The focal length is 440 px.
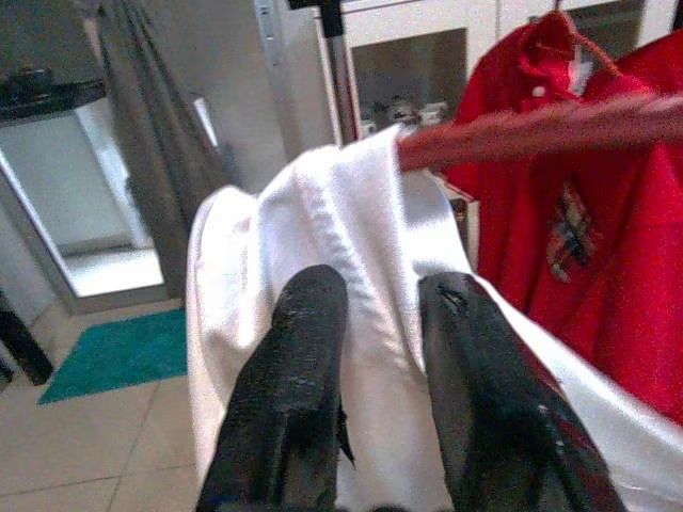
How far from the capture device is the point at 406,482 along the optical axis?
105 millimetres

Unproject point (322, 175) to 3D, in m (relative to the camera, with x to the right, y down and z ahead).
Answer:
(-0.005, -0.018, 0.096)

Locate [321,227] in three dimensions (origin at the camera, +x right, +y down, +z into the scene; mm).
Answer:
(-5, -7, 97)

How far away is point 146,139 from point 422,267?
1129mm

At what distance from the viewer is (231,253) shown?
0.120 m

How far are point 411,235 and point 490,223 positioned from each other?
494mm

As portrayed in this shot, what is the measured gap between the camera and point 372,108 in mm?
964

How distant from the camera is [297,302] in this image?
0.263ft

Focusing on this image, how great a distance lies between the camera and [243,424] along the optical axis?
0.060m

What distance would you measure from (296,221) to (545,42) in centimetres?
46.4

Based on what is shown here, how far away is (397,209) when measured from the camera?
8.6cm

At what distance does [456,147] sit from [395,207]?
0.63 inches

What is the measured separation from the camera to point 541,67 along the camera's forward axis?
0.458 metres

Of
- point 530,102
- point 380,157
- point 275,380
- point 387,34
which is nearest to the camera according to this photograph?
point 275,380

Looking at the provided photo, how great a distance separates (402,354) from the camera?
9.4 cm

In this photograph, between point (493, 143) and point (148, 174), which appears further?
point (148, 174)

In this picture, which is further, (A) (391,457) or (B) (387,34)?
(B) (387,34)
